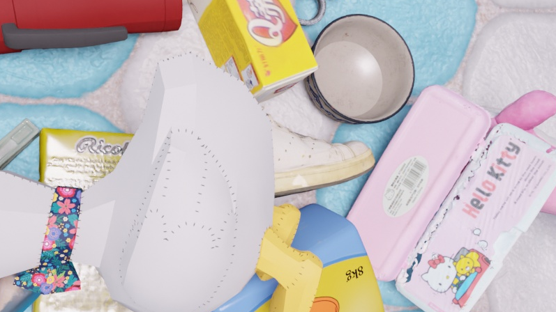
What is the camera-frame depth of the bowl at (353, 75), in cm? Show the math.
Edge pixels: (305, 79), (414, 78)
True size across the line of sight ≈ 11.7 cm
Size in pixels = √((414 − 305)² + (79 − 78)²) = 109 px
Focal length ≈ 640 px
Depth = focal length × true size ÷ size in pixels = 640 × 11.7 ÷ 109 = 68.7 cm
